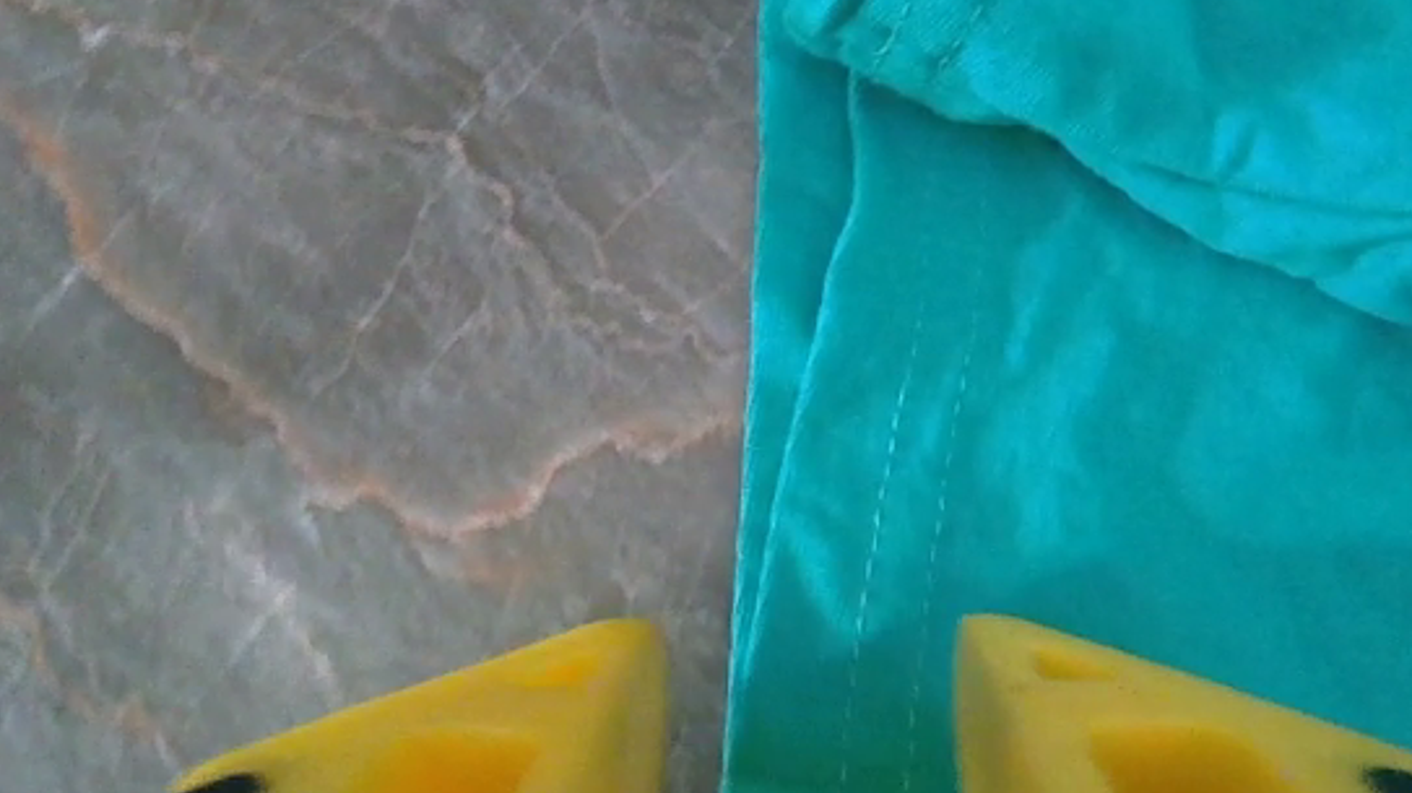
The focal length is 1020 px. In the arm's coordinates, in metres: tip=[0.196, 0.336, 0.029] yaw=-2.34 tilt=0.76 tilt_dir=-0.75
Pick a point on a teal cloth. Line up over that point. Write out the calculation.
Teal cloth: at (1192, 328)
Going straight down, the gripper lands at: (812, 660)
Gap right in the picture ≈ 0.042 m
Gap up in the picture ≈ 0.033 m
Picture right, in the arm's axes = (cos(yaw), sin(yaw)) = (cos(-2.34), sin(-2.34)) = (-0.696, -0.718)
Picture up, in the arm's axes = (-sin(yaw), cos(yaw)) = (0.718, -0.696)
Move = gap right * picture right + gap up * picture up = 0.042 * (-0.696, -0.718) + 0.033 * (0.718, -0.696) = (-0.006, -0.053) m
New position = tip + move = (0.196, 0.336) + (-0.006, -0.053) = (0.190, 0.283) m
Distance to move = sqrt((-0.006)^2 + (-0.053)^2) = 0.053 m
Lined up already (within 0.02 m)? 0.053 >= 0.02, so no
